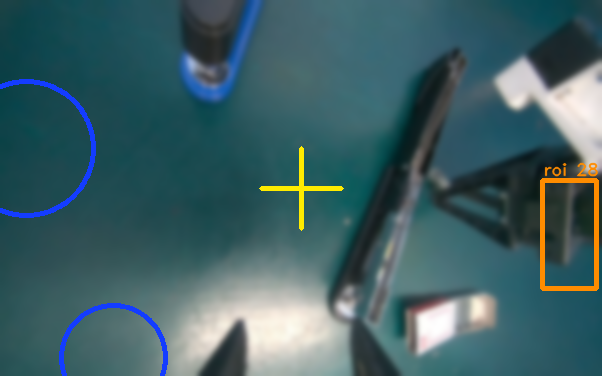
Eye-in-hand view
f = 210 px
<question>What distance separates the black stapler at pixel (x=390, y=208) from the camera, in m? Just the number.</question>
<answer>0.190</answer>
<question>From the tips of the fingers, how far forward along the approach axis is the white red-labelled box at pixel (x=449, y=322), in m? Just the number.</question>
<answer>0.093</answer>
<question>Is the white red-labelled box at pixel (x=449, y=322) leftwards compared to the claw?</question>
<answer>No.</answer>
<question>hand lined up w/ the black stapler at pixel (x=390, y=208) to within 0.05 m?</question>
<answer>No.</answer>
